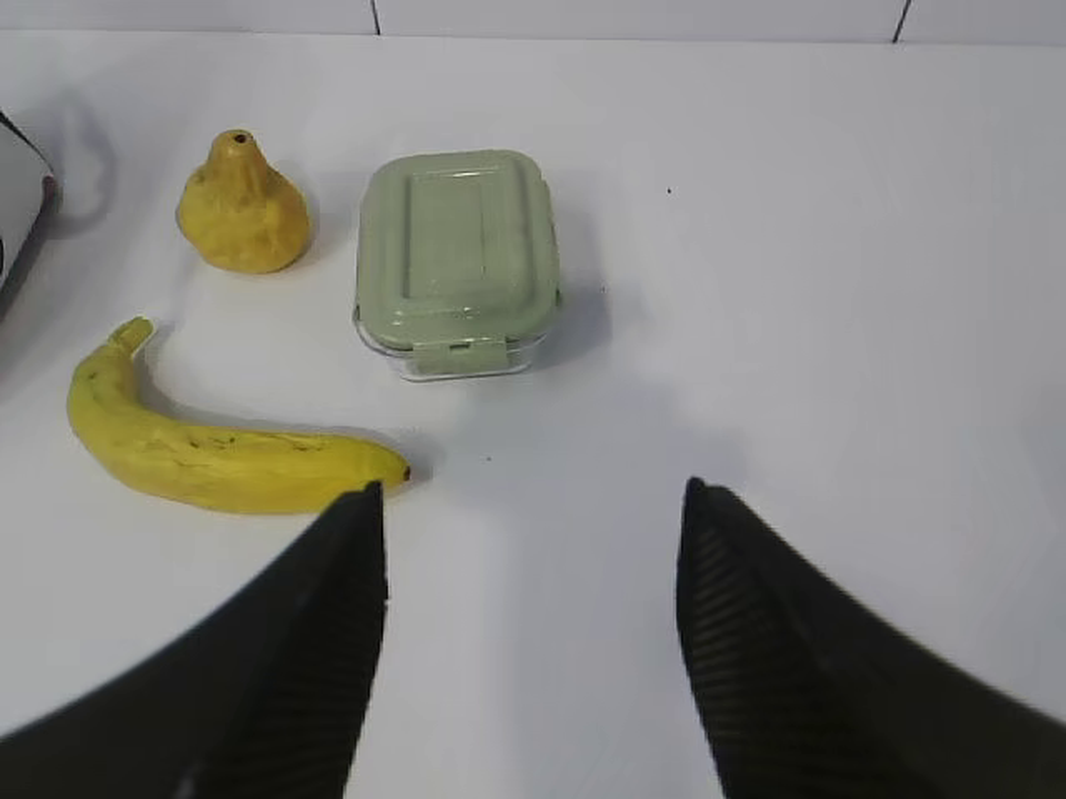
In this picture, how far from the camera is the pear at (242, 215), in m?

0.467m

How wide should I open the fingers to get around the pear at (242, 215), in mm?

67mm

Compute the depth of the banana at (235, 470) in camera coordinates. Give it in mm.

388mm

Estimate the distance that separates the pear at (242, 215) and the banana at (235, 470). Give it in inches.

6.3in

